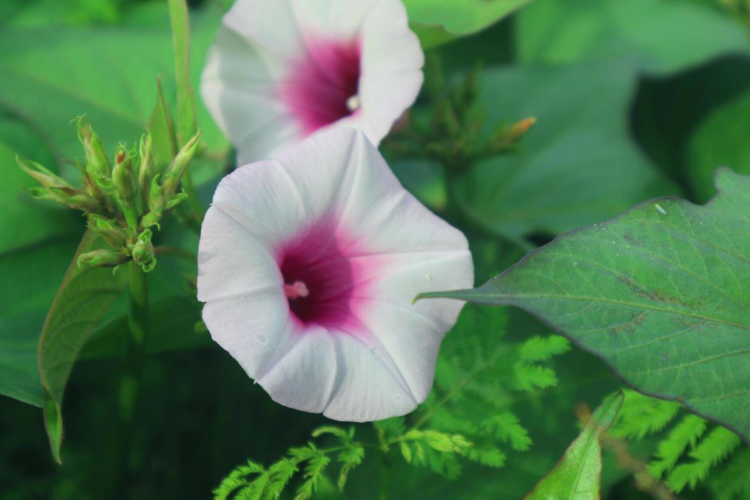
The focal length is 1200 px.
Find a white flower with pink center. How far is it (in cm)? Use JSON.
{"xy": [329, 277], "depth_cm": 23.7}
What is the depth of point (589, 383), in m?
0.255
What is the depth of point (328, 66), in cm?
26.7
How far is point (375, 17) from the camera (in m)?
0.244
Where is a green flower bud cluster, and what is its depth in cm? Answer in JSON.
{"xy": [117, 196], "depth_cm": 21.5}
